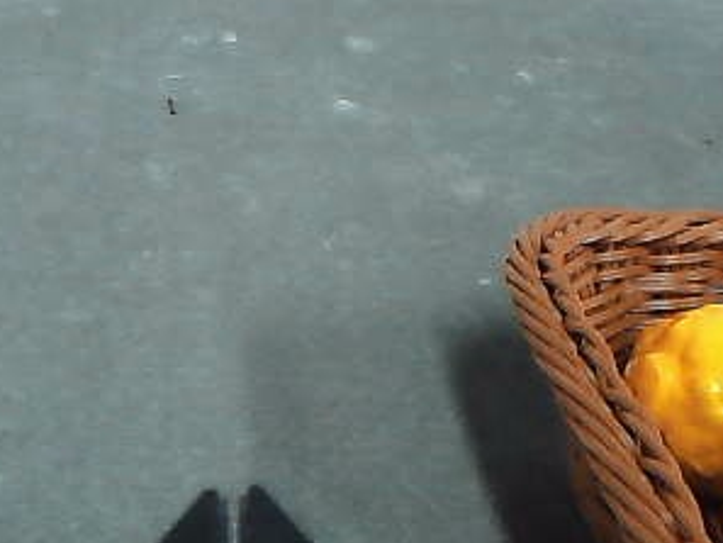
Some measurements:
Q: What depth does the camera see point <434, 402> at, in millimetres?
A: 337 mm
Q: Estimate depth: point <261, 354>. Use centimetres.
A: 34.4 cm
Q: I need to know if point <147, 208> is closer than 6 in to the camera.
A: nope
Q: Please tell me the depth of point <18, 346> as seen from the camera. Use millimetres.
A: 329 mm
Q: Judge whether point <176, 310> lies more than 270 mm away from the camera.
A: yep
